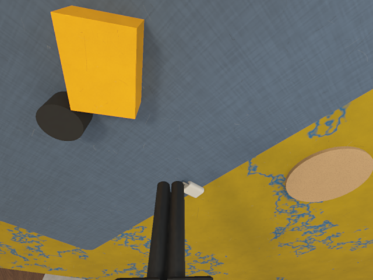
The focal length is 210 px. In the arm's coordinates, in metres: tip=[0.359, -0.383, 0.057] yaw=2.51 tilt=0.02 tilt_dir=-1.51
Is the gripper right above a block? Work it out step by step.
Block: at (100, 60)
Where the gripper would land: (176, 111)
Gap right in the picture ~ -0.047 m
Gap up in the picture ~ 0.059 m
Picture right, in the arm's axes = (cos(yaw), sin(yaw)) = (cos(2.51), sin(2.51)) = (-0.807, 0.590)
Picture up, in the arm's axes = (-sin(yaw), cos(yaw)) = (-0.590, -0.807)
Move = gap right * picture right + gap up * picture up = -0.047 * (-0.807, 0.590) + 0.059 * (-0.590, -0.807) = (0.003, -0.075) m
Goal = tip + move = (0.359, -0.383) + (0.003, -0.075) = (0.362, -0.458) m
Length of the move = sqrt(0.003**2 + (-0.075)**2) = 0.075 m
Lined up (within 0.02 m)? 0.075 >= 0.02, so no
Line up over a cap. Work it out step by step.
Cap: at (62, 118)
Where the gripper would land: (176, 111)
Gap right in the picture ~ -0.096 m
Gap up in the picture ~ 0.009 m (as if seen from straight overhead; perspective puts the point's pixel below the landing spot)
Picture right, in the arm's axes = (cos(yaw), sin(yaw)) = (cos(2.51), sin(2.51)) = (-0.807, 0.590)
Picture up, in the arm's axes = (-sin(yaw), cos(yaw)) = (-0.590, -0.807)
Move = gap right * picture right + gap up * picture up = -0.096 * (-0.807, 0.590) + 0.009 * (-0.590, -0.807) = (0.072, -0.064) m
Goal = tip + move = (0.359, -0.383) + (0.072, -0.064) = (0.431, -0.447) m
Length of the move = sqrt(0.072**2 + (-0.064)**2) = 0.096 m
Lined up before the move (within 0.02 m)? 0.096 >= 0.02, so no
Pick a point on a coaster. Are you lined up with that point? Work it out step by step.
Coaster: at (328, 174)
Where the gripper would land: (176, 111)
Gap right in the picture ~ 0.183 m
Gap up in the picture ~ -0.093 m
Picture right, in the arm's axes = (cos(yaw), sin(yaw)) = (cos(2.51), sin(2.51)) = (-0.807, 0.590)
Picture up, in the arm's axes = (-sin(yaw), cos(yaw)) = (-0.590, -0.807)
Move = gap right * picture right + gap up * picture up = 0.183 * (-0.807, 0.590) + (-0.093) * (-0.590, -0.807) = (-0.093, 0.183) m
Goal = tip + move = (0.359, -0.383) + (-0.093, 0.183) = (0.266, -0.200) m
Length of the move = sqrt((-0.093)**2 + 0.183**2) = 0.205 m
Lined up (within 0.02 m)? 0.205 >= 0.02, so no
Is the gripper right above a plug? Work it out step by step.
Plug: at (192, 189)
Where the gripper would land: (176, 111)
Gap right in the picture ~ 0.016 m
Gap up in the picture ~ -0.111 m
Picture right, in the arm's axes = (cos(yaw), sin(yaw)) = (cos(2.51), sin(2.51)) = (-0.807, 0.590)
Picture up, in the arm's axes = (-sin(yaw), cos(yaw)) = (-0.590, -0.807)
Move = gap right * picture right + gap up * picture up = 0.016 * (-0.807, 0.590) + (-0.111) * (-0.590, -0.807) = (0.053, 0.099) m
Goal = tip + move = (0.359, -0.383) + (0.053, 0.099) = (0.412, -0.284) m
Length of the move = sqrt(0.053**2 + 0.099**2) = 0.112 m
Lined up (within 0.02 m)? 0.112 >= 0.02, so no
